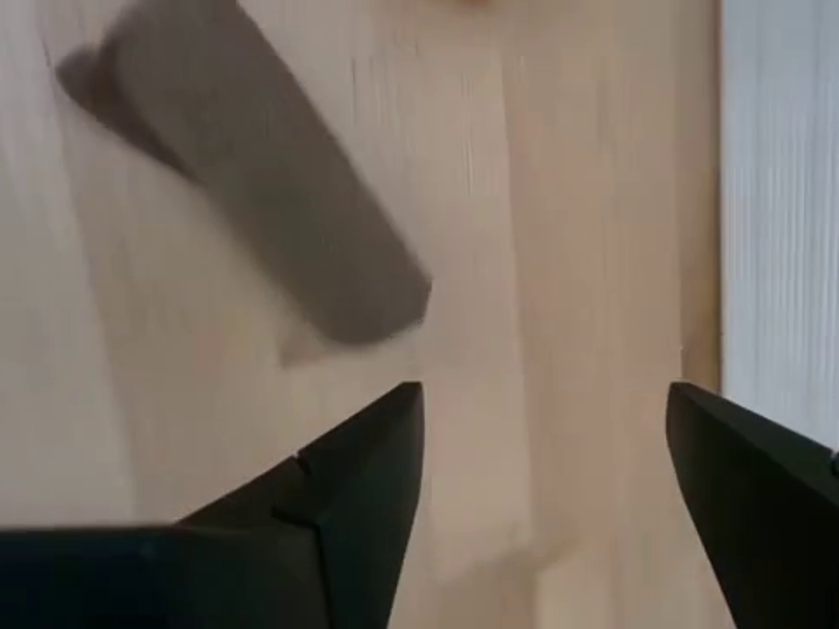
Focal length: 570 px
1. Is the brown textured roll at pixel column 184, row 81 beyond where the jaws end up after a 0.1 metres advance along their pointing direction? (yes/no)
no
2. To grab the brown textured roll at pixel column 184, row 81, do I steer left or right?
left
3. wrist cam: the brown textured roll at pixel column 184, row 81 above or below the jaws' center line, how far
up by 0.061 metres
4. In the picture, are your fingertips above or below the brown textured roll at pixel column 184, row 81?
below
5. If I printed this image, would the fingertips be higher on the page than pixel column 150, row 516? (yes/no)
yes
